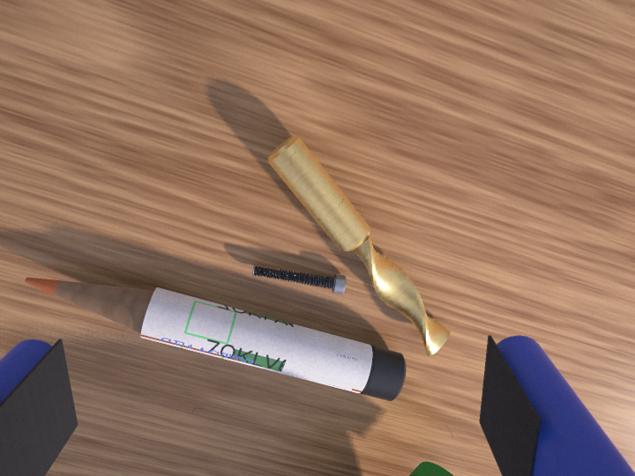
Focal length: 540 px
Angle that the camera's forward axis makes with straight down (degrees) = 18
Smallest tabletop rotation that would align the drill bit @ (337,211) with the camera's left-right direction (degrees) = 52
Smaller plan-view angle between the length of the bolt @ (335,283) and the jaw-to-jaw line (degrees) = 12
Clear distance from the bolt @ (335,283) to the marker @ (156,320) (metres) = 0.011
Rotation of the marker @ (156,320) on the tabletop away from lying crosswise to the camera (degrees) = 18
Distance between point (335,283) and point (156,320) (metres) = 0.054
